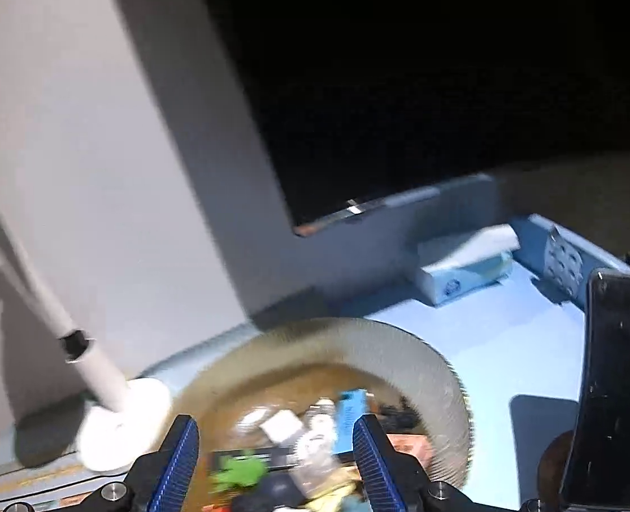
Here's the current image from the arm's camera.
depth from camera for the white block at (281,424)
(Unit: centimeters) The camera is 29.5 cm from the white block at (281,424).
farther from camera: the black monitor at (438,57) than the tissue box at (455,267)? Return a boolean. false
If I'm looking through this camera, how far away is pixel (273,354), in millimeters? Close to 351 mm.
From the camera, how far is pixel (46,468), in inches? I'd say 12.6 in.
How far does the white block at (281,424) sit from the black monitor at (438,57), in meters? Somewhere around 0.389 m.
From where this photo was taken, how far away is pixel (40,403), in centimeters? 42.0 cm.
